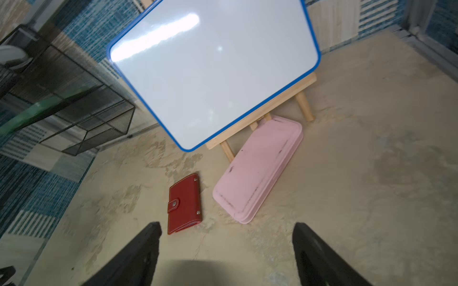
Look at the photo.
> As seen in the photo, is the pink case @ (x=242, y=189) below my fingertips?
No.
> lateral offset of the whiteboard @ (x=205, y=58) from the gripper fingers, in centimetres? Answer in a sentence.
Centering the tool tip on the whiteboard @ (x=205, y=58) calls for a sideways translation of 3.6 cm left.
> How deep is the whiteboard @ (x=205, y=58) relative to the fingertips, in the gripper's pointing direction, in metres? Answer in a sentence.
The along-axis distance from the fingertips to the whiteboard @ (x=205, y=58) works out to 0.231 m.
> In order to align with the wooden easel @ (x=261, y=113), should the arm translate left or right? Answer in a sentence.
The wooden easel @ (x=261, y=113) is positioned to the gripper's right.
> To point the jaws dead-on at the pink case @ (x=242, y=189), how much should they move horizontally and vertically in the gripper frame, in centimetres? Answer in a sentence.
The in-plane displacement from the gripper axis to the pink case @ (x=242, y=189) amounts to 2.7 cm right and 11.2 cm down.
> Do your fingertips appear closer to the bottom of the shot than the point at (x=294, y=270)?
No.
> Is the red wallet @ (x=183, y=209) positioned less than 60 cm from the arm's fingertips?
yes
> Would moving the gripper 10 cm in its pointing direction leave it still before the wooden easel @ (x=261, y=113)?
yes
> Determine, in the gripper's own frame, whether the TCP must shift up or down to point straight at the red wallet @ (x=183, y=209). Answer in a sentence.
In the gripper's frame, pointing straight at the red wallet @ (x=183, y=209) requires the gripper to move down.
